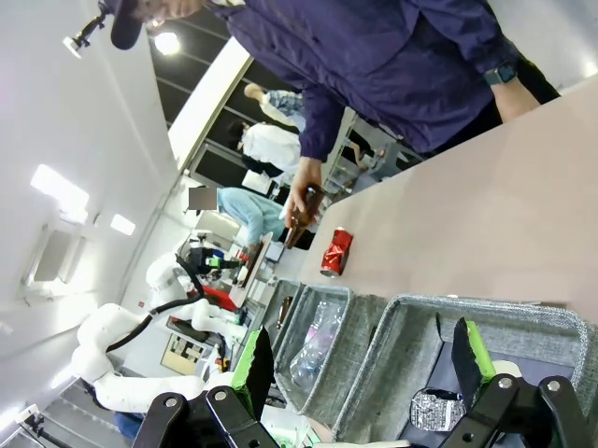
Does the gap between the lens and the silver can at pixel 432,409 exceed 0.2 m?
Yep
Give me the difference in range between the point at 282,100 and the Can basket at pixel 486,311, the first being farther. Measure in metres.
Around 3.106 m
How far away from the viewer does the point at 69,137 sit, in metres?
Around 2.166 m
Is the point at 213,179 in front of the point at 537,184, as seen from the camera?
Nope
